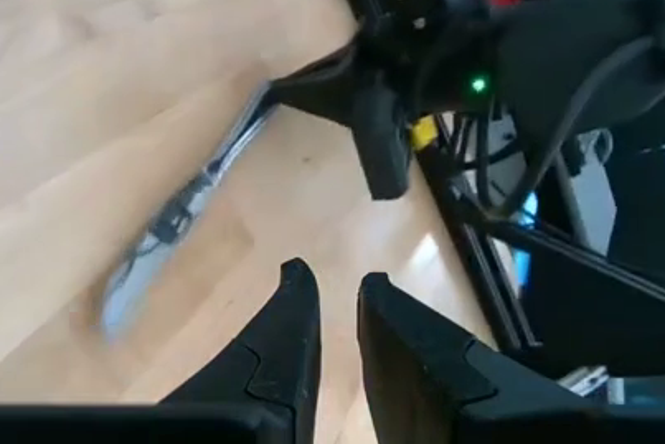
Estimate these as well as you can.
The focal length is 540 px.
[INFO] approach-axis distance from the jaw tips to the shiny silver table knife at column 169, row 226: 15cm
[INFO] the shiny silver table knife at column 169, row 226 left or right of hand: left
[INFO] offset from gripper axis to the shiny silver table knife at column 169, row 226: 7cm left / 5cm down
